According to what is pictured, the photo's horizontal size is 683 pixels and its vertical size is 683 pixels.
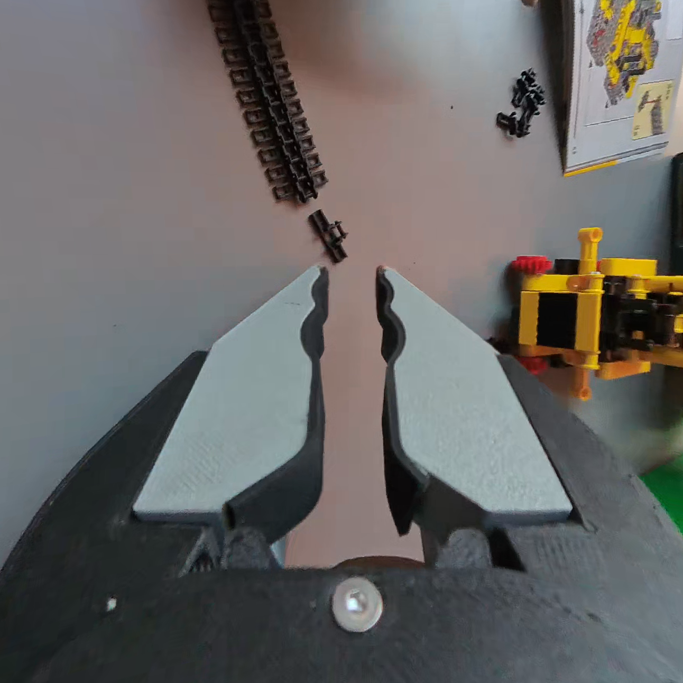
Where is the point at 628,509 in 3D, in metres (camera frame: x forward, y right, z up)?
(0.065, 0.043, -0.025)

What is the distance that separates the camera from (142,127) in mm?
129

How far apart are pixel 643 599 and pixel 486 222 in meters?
0.17

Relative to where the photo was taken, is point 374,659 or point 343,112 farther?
point 343,112

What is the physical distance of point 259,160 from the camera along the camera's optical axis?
146mm

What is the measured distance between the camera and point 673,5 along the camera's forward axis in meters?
0.21

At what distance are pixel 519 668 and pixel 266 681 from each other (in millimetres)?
26

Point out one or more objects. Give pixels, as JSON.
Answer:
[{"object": "band", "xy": [253, 34]}]

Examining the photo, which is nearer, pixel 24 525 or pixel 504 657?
pixel 504 657

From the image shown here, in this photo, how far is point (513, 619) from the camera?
51mm

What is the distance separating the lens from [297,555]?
17.6 centimetres

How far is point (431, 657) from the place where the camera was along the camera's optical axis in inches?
1.89

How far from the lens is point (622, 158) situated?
0.24 meters

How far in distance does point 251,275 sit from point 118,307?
0.142 feet

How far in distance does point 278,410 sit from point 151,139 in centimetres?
10.2

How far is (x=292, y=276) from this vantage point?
0.518ft

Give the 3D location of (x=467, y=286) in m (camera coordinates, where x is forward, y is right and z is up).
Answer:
(0.197, 0.059, 0.027)
